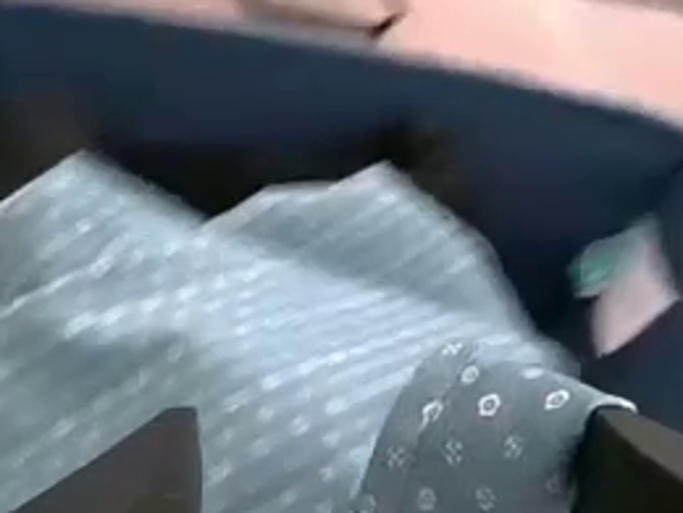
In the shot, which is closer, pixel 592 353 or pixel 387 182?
pixel 387 182

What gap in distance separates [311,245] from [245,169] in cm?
8.3

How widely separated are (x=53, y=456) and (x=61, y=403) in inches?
0.48

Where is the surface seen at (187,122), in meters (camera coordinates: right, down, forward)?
(-0.057, -0.049, 0.317)

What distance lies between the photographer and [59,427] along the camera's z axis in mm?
196

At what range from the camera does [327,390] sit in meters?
0.20

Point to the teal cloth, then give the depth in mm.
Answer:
(229, 382), 198 mm

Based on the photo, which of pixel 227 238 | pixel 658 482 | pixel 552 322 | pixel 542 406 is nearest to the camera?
pixel 658 482

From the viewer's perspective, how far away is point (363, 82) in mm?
306

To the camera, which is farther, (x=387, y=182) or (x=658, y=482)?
(x=387, y=182)

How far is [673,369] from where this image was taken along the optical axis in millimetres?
285

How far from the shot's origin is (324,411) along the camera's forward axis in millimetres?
199

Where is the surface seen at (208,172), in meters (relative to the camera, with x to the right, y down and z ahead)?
(-0.050, -0.031, 0.320)

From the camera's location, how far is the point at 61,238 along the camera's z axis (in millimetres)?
219

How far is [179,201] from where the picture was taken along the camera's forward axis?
32.0 centimetres

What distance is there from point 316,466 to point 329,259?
7.1 cm

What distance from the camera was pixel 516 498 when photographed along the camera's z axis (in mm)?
105

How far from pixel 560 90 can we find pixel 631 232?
0.210 feet
